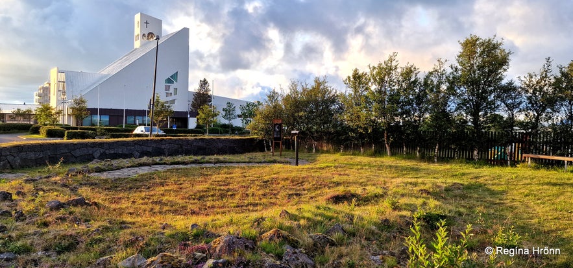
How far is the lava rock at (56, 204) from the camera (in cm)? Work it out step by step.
Edge pixels: (45, 205), (64, 204)
Physical size ≈ 28.9 cm
Size in the image = √((64 - 45)² + (205 - 204)²) = 19 px
Focal length ≈ 320 px
Depth = focal length × physical size / size in the image = 320 × 28.9 / 19 = 486.7 cm
